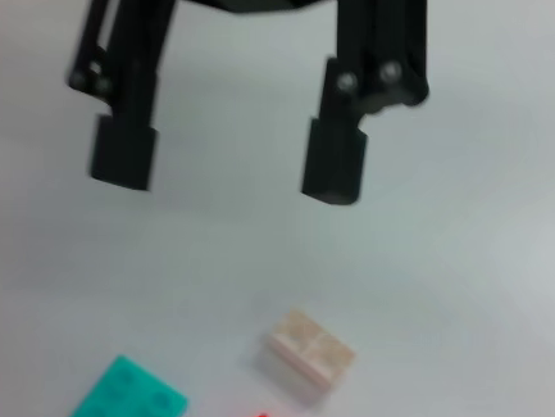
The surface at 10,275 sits 29.7 cm from the camera.
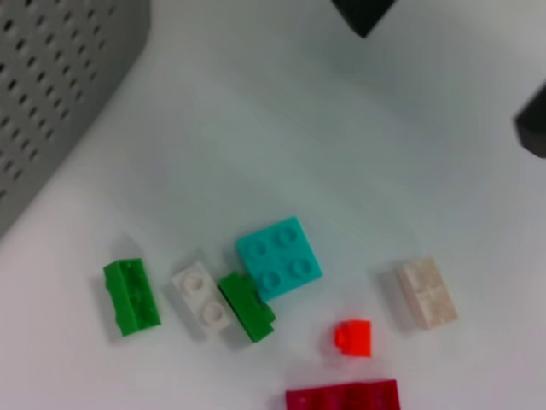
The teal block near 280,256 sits 23.5 cm from the camera.
